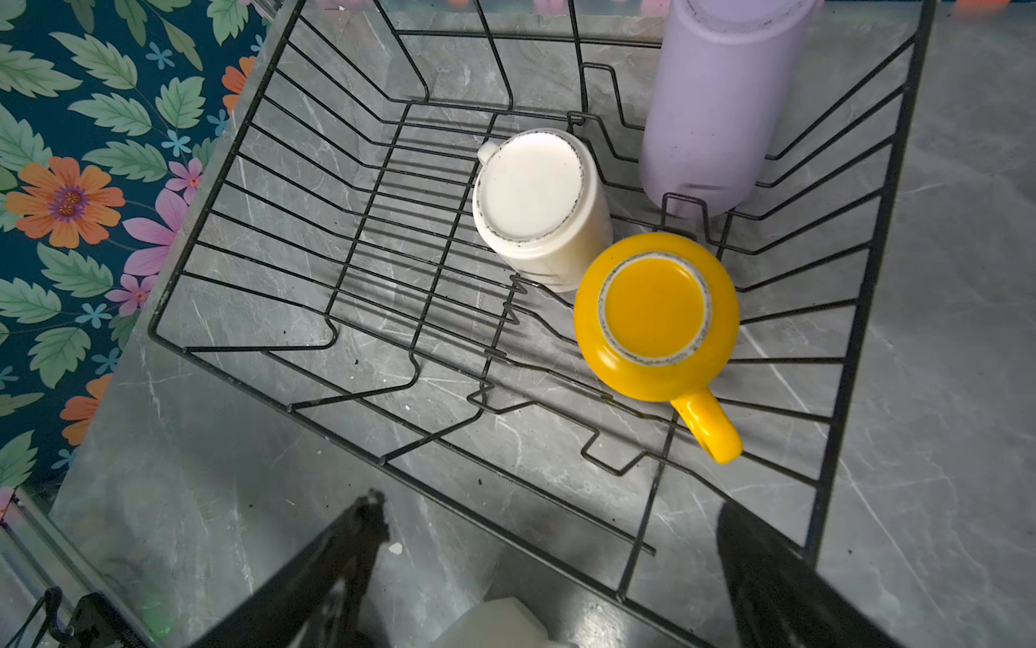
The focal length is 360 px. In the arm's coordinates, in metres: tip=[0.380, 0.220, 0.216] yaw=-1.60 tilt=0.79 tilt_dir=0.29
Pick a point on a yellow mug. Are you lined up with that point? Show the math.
Yellow mug: at (656, 320)
Where the gripper would land, going straight down: (617, 455)
Gap right in the picture ~ 0.034 m
Gap up in the picture ~ 0.065 m
Picture right, in the arm's axes = (cos(yaw), sin(yaw)) = (cos(-1.60), sin(-1.60)) = (-0.029, -1.000)
Picture up, in the arm's axes = (-sin(yaw), cos(yaw)) = (1.000, -0.029)
Move = gap right * picture right + gap up * picture up = 0.034 * (-0.029, -1.000) + 0.065 * (1.000, -0.029) = (0.064, -0.036) m
Goal = tip + move = (0.380, 0.220) + (0.064, -0.036) = (0.444, 0.184) m
Length of the move = sqrt(0.064**2 + (-0.036)**2) = 0.073 m
Lined up (within 0.02 m)? 0.073 >= 0.02, so no
